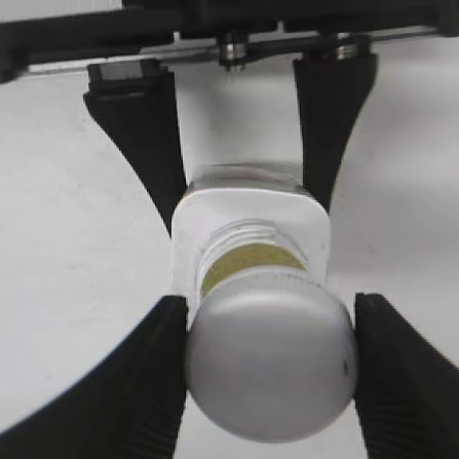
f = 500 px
Looking at the white cap, how wide is it? -> 3.7cm
Please report the distance between the lens and the white cap. -> 10.8cm
